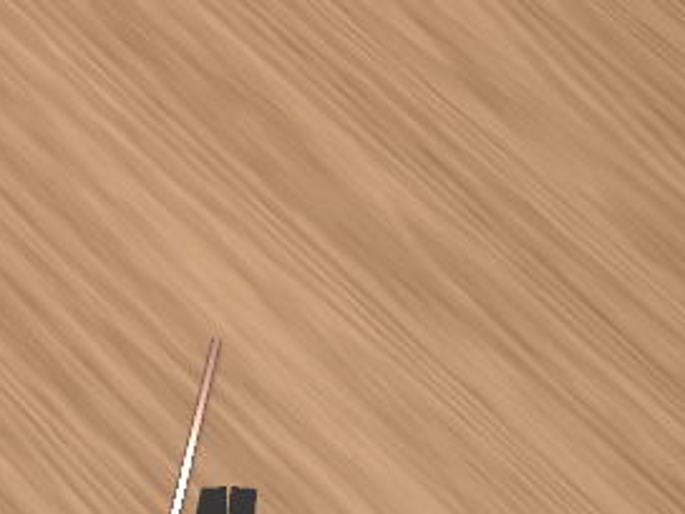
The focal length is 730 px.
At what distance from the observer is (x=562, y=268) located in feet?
1.144

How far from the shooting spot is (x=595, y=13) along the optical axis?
0.420 m

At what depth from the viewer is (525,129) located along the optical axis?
0.375 metres

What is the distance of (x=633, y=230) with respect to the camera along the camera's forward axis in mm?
367

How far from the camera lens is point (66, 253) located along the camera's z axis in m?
0.290

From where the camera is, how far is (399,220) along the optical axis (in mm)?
336

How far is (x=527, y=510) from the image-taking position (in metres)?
0.298

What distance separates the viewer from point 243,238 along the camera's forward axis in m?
0.313

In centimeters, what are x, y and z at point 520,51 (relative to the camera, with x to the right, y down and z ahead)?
(9.1, -10.7, 39.5)

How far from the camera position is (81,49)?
32.9cm
